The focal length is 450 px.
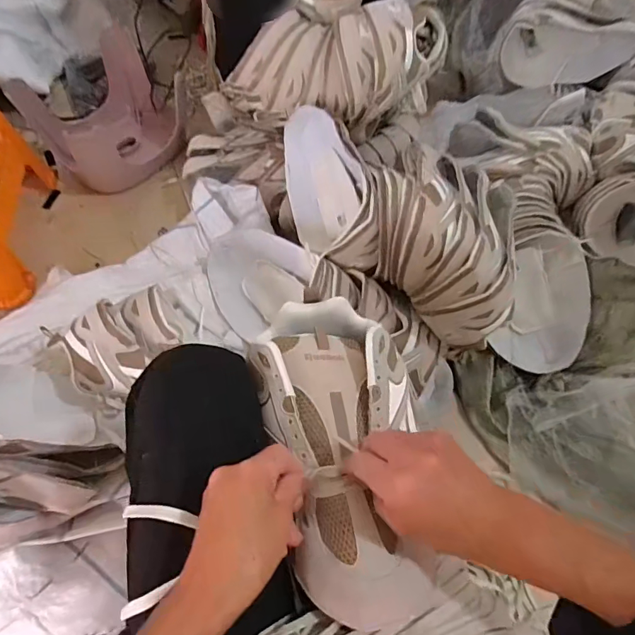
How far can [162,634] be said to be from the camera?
0.214m

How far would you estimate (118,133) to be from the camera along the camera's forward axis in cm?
103.5

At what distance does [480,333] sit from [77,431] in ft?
1.904

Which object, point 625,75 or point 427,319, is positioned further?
point 625,75

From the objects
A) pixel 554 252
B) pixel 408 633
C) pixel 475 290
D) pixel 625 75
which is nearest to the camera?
pixel 408 633

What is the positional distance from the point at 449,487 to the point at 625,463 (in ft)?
1.668

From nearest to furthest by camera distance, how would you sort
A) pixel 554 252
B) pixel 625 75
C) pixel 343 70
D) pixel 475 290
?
1. pixel 475 290
2. pixel 343 70
3. pixel 554 252
4. pixel 625 75

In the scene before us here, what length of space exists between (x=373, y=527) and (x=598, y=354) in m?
0.562

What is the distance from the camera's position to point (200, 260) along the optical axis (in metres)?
0.849

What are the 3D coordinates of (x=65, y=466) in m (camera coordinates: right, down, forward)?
(-0.308, 0.183, 0.539)

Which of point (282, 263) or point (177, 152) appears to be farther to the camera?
point (177, 152)

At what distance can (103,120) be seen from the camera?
102.8cm

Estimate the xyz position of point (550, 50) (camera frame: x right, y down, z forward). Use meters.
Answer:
(0.469, -0.536, 0.913)

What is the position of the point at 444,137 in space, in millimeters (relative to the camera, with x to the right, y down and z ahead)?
(232, -328, 823)

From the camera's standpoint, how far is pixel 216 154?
0.878 meters

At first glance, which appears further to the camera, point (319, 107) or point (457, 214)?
point (319, 107)

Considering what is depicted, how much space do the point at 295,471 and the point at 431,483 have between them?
0.099 m

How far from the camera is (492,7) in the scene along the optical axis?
1083 mm

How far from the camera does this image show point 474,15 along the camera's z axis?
1.103m

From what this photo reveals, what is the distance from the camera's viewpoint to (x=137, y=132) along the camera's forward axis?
105.6 cm

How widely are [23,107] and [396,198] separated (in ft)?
2.586

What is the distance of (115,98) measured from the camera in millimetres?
1031

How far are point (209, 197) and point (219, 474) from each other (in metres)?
0.724
